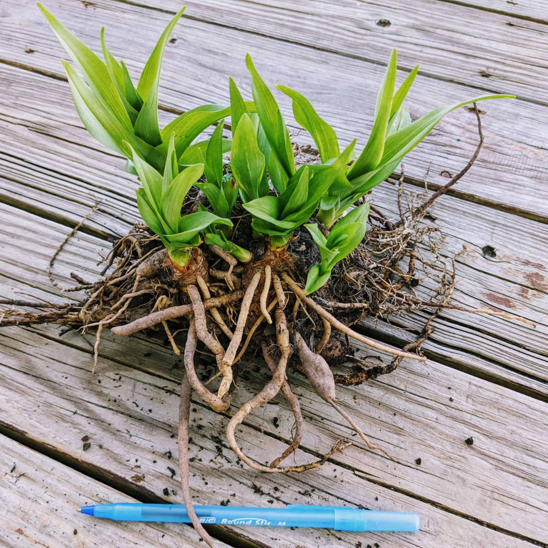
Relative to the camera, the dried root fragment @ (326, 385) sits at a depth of two hundred ninety-two millimetres.
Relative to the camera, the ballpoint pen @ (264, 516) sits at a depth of two hundred ninety-two millimetres.
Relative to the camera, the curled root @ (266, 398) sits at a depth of two hundred eighty-nine millimetres.
